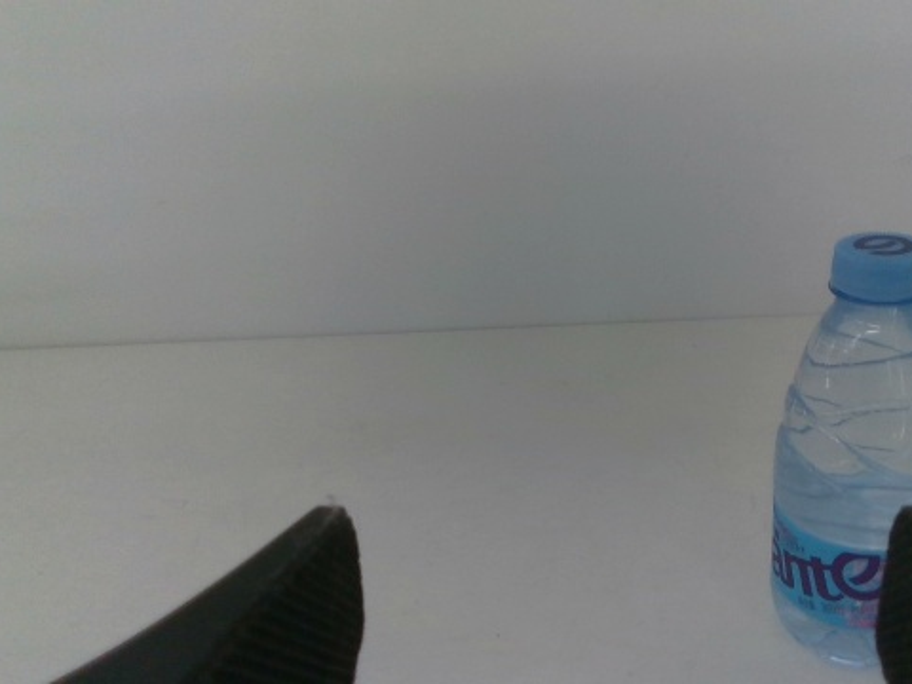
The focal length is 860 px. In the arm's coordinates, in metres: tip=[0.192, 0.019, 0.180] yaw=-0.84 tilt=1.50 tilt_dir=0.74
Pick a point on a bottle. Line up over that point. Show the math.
Bottle: pixel (869, 437)
Spot straight below the gripper: below the image
Gap right in the image ≈ 0.088 m
Gap up in the image ≈ 0.155 m
Image right, in the arm's axes = (cos(yaw), sin(yaw)) = (cos(-0.84), sin(-0.84)) = (0.667, -0.745)
Image up, in the arm's axes = (-sin(yaw), cos(yaw)) = (0.745, 0.667)
Move = gap right · image right + gap up · image up = 0.088 · (0.667, -0.745) + 0.155 · (0.745, 0.667) = (0.174, 0.038) m
New position = tip + move = (0.192, 0.019) + (0.174, 0.038) = (0.366, 0.057) m
Length of the move = √(0.174² + 0.038²) = 0.178 m
Lined up before moving (within 0.02 m)? 0.178 ≥ 0.02, so no
